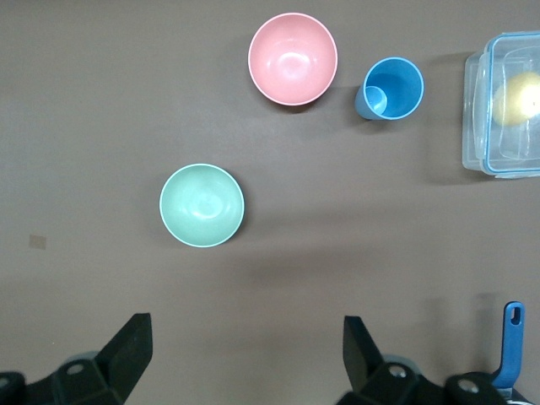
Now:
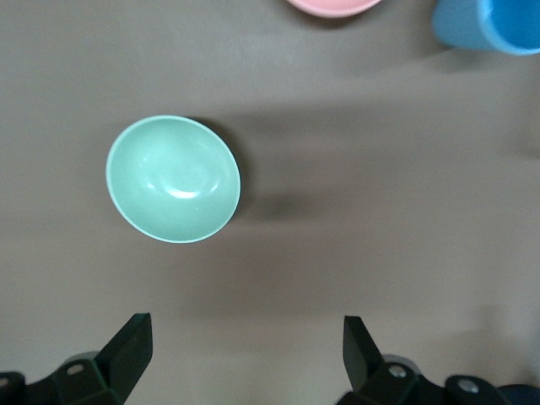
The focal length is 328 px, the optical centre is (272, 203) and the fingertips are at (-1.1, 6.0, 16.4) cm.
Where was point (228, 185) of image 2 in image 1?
[236, 209]
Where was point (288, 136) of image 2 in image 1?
[274, 177]
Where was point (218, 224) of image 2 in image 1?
[229, 233]
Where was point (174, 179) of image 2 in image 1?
[200, 207]
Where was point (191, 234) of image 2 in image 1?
[210, 241]
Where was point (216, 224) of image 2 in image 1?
[227, 233]
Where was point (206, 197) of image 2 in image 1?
[221, 218]
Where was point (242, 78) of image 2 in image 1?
[244, 143]
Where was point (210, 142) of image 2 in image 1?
[225, 180]
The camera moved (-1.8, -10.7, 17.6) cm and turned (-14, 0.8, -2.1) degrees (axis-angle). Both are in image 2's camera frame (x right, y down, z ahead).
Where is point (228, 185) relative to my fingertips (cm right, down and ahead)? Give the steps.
In image 1: (236, 209)
Lens distortion: small
Without the rotation = (236, 209) rotated by (14, -0.8, 2.1) degrees = (232, 126)
Shift in y = 126 − 185 = -59 px
Pixels from centre = 126 − 203 = -77 px
Depth = (focal length × move down − pixels from centre × move ahead) ÷ shift = (328 × (-10.7) − (-77) × 17.6) ÷ (-59) = (-3509.6 − (-1355.2)) ÷ (-59) = -2154.4 ÷ (-59) = 36.5 cm
Right of the camera = (x − centre x) × depth ÷ focal length = (228 − 272) × 36.5 ÷ 328 = -4.9 cm
Down from the camera = (y − centre y) × depth ÷ focal length = (185 − 203) × 36.5 ÷ 328 = -2.0 cm
From the fingertips = (right, down, depth) − fingertips = (-4.9, -2.0, 36.5) − (-1.1, 6.0, 16.4) = (-3.8, -8.0, 20.1) cm
Between the fingers? no
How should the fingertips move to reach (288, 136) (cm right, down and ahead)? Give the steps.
In image 1: (274, 177)
Lens distortion: small
Without the rotation = (274, 177) rotated by (14, -0.8, 2.1) degrees = (272, 93)
Shift in y = 93 − 136 = -43 px
Pixels from centre = 93 − 203 = -110 px
Depth = (focal length × move down − pixels from centre × move ahead) ÷ shift = (328 × (-10.7) − (-110) × 17.6) ÷ (-43) = (-3509.6 − (-1936)) ÷ (-43) = -1573.6 ÷ (-43) = 36.6 cm
Right of the camera = (x − centre x) × depth ÷ focal length = (288 − 272) × 36.6 ÷ 328 = 1.8 cm
Down from the camera = (y − centre y) × depth ÷ focal length = (136 − 203) × 36.6 ÷ 328 = -7.5 cm
From the fingertips = (right, down, depth) − fingertips = (1.8, -7.5, 36.6) − (-1.1, 6.0, 16.4) = (2.9, -13.5, 20.2) cm
Between the fingers? no
